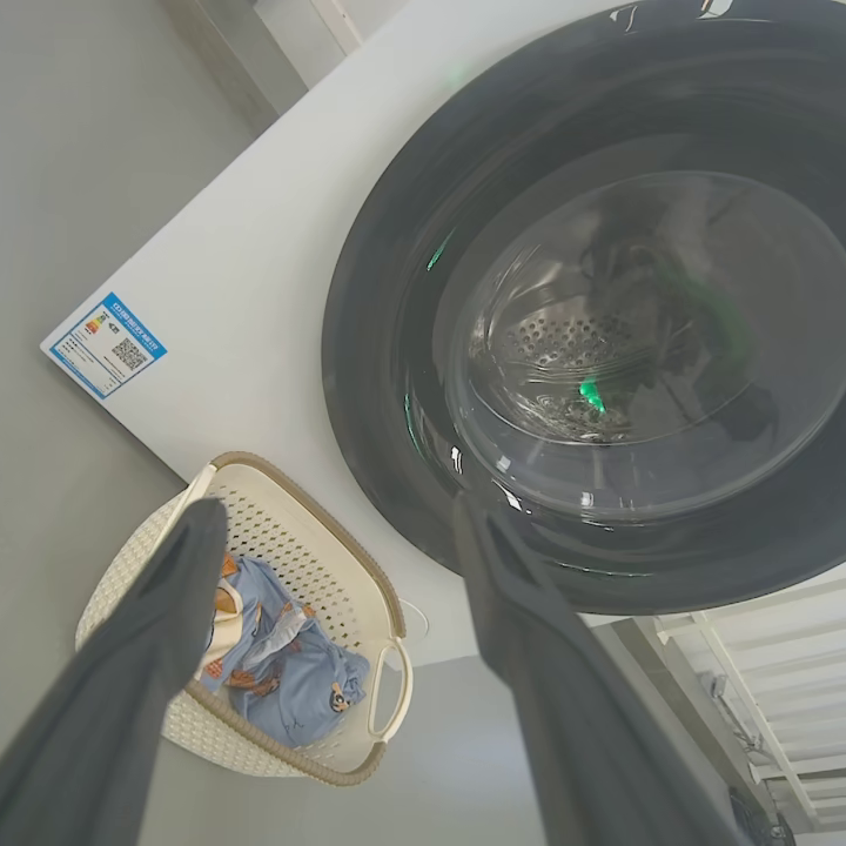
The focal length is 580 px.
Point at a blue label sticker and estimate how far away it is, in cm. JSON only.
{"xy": [107, 348], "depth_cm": 50.7}
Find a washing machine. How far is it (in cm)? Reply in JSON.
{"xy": [698, 230], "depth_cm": 39.7}
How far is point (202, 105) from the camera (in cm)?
98.9
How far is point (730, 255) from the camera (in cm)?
40.3
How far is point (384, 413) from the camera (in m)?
0.464
